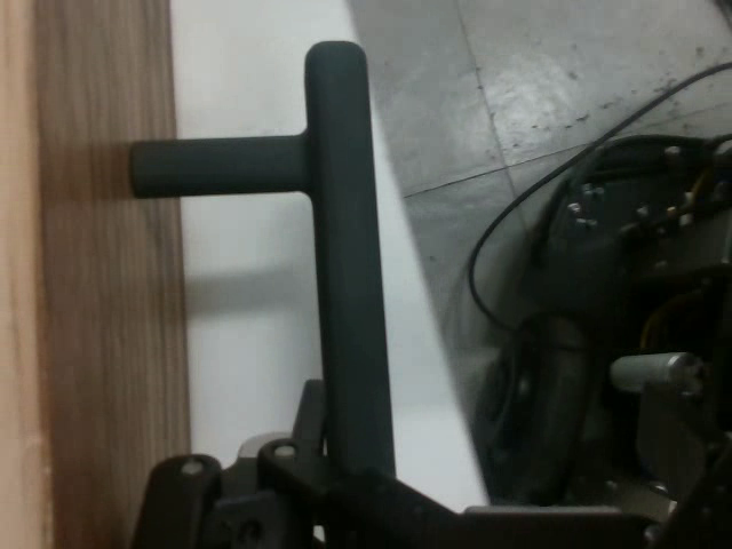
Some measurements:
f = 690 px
> Give me the depth of the surface at (293, 384). Report lengths in centimeters. Leave out the unit.
22.6
> Checking: how far is the surface at (596, 241) from the surface at (590, 422), in centimeters? Leave out the unit.
17.9
> How much distance separates the camera from the surface at (663, 50), in centimeters? Leave out the unit.
83.6
> Report the point-to-point distance between the surface at (478, 361) and the surface at (543, 357). Report lengths in centimeters. Leave out the unit.
13.7
> Need depth of the surface at (329, 231) from the camera. Report lengths in centimeters. Leave out the unit.
13.5
